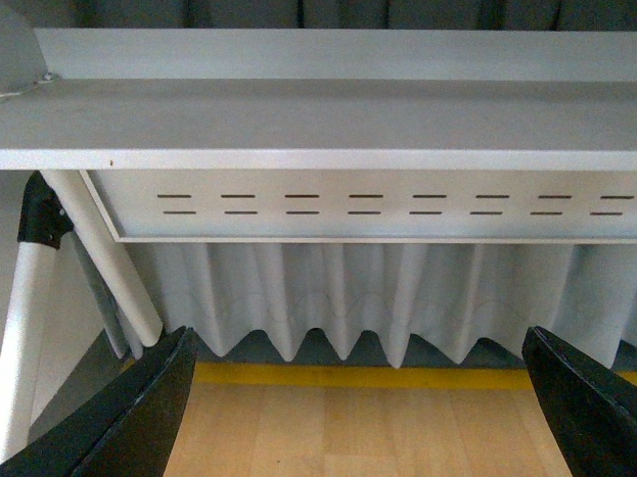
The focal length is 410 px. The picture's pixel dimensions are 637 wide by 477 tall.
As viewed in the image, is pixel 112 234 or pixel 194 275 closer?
pixel 112 234

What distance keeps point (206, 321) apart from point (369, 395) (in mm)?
339

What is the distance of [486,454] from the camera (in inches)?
26.30

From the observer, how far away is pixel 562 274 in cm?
63.6

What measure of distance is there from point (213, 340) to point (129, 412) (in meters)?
0.726

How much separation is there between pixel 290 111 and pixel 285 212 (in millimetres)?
157

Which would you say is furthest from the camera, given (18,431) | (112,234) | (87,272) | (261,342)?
(261,342)

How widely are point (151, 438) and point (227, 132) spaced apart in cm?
35.7

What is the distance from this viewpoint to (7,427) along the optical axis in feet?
1.358

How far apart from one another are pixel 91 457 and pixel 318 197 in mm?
482

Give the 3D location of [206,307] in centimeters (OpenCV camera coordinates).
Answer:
(-19.7, 12.2, 71.4)

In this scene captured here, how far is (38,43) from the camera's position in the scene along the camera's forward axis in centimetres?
48.1

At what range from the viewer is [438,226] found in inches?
22.79

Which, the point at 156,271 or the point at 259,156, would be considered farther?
the point at 156,271

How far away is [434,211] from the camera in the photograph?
1.818ft

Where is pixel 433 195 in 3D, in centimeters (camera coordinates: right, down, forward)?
(14.9, -5.6, 53.4)

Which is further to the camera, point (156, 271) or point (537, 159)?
point (156, 271)

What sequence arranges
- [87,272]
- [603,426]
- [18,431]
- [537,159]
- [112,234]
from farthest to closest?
[87,272]
[112,234]
[18,431]
[537,159]
[603,426]

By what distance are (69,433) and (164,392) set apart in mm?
18

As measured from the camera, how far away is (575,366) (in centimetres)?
8.1

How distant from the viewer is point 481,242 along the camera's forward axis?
23.49 inches

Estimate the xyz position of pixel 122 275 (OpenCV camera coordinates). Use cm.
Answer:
(-29.2, 5.5, 60.3)

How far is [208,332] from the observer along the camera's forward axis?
74.1cm
